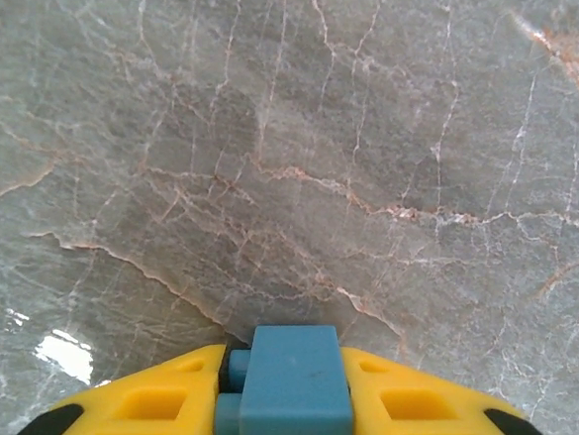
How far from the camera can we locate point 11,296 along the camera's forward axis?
0.259ft

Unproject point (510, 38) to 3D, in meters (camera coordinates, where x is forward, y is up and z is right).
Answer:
(0.097, 0.044, 0.054)

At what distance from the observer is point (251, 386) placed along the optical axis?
7.0 centimetres

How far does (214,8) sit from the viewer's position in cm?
7.9

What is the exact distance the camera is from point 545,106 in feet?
0.339

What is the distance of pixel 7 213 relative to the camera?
76mm

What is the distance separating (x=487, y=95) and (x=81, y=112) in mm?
94

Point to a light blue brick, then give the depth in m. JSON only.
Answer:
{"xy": [291, 389], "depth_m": 0.069}

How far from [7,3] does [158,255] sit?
0.181 ft

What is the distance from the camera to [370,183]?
0.311ft

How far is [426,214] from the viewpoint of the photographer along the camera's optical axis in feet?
0.329

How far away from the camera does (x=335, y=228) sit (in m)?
0.095

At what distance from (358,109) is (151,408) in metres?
0.075

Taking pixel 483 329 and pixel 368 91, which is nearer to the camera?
pixel 368 91

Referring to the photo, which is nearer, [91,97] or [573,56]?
[91,97]

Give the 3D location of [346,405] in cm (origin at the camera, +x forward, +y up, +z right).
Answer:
(6.6, -3.2, 1.0)

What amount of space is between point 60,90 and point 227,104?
0.107ft
